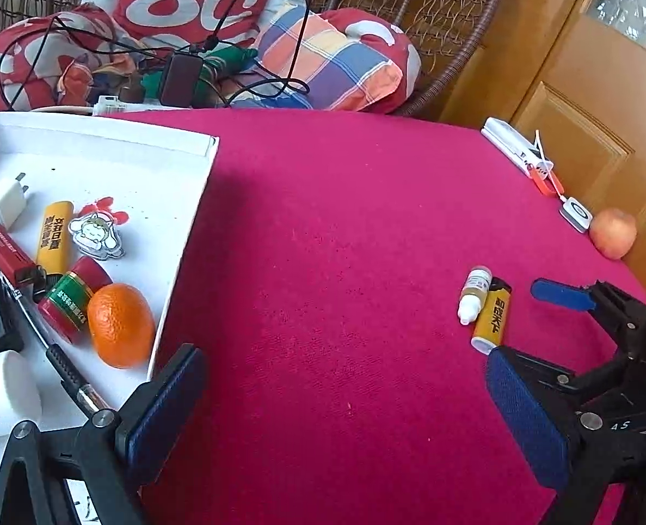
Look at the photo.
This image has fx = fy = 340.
Input: Is point (354, 221) nearer the camera than point (277, 479) is? Write 1 for yes and 0 for no.
Output: 0
Input: At what distance from the camera does point (479, 384) appear? Spell it out.
Output: Two hundred two millimetres.
Input: Need to know if point (191, 187) is further from the camera than point (264, 484). Write 1 for yes and 0 for no.
Output: 1
Input: What's the distance from my viewpoint to point (513, 458)? Spell it out.
Output: One hundred sixty-seven millimetres.
Input: What's the camera's distance to point (257, 426)? Spell it out.
Output: One hundred fifty-one millimetres.
Input: How far from point (513, 458) is point (479, 384)? Spell it out.
Output: Sixty millimetres.
Input: I need the actual distance from point (277, 479) to point (257, 426), not the on-screen one. Spell it out.
Output: Twenty-nine millimetres.
